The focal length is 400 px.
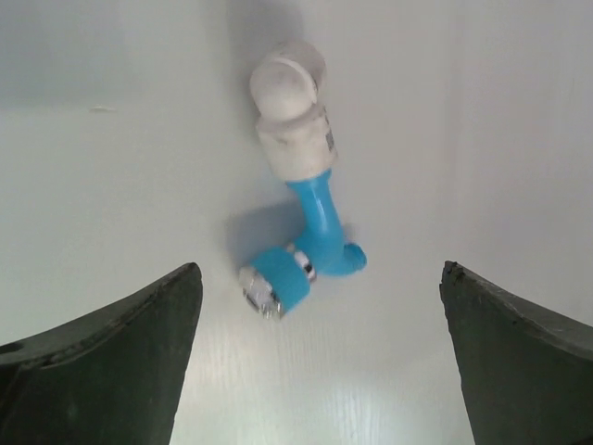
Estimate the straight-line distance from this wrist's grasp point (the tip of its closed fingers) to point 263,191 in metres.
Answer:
0.10

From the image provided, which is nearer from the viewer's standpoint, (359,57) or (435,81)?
(359,57)

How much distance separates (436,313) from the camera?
0.36m

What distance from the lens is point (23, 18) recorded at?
0.527ft

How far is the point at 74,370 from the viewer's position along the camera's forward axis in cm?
7.5

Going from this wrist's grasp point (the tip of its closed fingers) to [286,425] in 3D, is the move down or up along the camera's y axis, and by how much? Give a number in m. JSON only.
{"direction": "down", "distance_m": 0.133}

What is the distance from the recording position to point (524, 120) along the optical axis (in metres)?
0.35

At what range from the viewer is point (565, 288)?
49.2 cm

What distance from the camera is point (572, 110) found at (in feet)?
1.27

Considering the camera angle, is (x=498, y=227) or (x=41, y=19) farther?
(x=498, y=227)

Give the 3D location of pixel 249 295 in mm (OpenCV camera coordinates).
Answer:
(-25, 40, 223)

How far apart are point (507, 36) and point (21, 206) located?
344mm

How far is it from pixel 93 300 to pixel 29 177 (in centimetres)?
6.4

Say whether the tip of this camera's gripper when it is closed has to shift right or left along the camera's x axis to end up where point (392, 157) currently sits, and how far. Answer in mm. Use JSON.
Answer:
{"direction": "right", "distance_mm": 58}

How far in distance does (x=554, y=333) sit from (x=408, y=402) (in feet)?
1.09

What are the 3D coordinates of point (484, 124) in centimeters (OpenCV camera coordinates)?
(15.6, -8.1, 31.9)

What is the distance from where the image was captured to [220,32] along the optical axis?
0.20 meters

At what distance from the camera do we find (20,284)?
0.18m

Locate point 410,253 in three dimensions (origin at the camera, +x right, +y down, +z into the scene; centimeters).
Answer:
(9.2, 2.5, 31.4)

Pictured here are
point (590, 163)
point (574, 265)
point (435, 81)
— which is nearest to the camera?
point (435, 81)

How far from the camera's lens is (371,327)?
1.029ft

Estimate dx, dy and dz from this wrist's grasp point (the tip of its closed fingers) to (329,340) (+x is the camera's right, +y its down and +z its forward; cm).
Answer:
(1.5, 6.9, 14.5)

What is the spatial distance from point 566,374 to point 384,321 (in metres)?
0.26

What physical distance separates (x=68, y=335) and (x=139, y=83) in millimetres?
134

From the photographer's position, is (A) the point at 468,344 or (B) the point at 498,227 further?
(B) the point at 498,227

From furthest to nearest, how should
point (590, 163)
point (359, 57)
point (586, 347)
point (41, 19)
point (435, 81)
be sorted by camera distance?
point (590, 163), point (435, 81), point (359, 57), point (41, 19), point (586, 347)

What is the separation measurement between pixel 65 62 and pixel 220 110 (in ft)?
0.22
